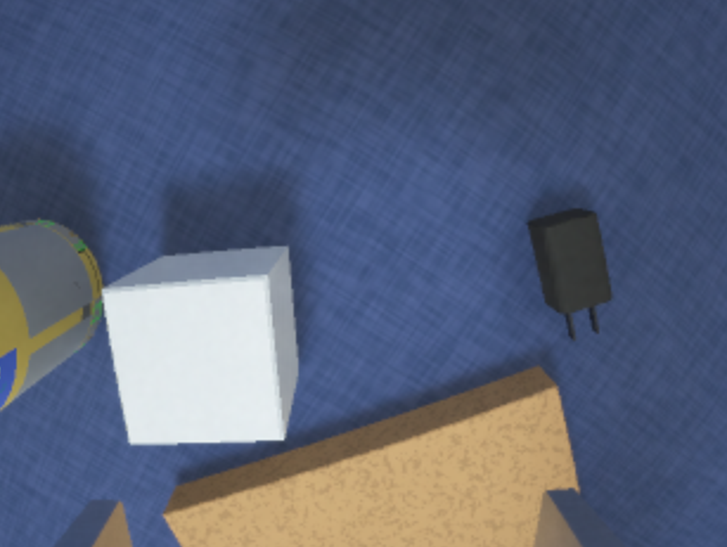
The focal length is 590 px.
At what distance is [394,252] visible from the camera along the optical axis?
0.906ft

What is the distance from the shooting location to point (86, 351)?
279 mm

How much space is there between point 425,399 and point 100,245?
0.592 ft

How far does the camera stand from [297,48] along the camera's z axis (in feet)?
0.845

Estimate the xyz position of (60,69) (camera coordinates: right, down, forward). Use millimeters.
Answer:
(-147, -106, 253)

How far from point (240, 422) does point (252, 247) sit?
96mm

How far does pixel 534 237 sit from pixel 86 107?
223mm

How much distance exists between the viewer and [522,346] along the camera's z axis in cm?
28.7

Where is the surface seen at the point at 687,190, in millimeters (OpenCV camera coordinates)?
(170, -48, 275)

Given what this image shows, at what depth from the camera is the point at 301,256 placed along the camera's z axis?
275mm

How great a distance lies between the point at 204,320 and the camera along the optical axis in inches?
7.80

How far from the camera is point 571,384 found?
29.1 cm

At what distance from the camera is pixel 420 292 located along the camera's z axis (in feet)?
0.919
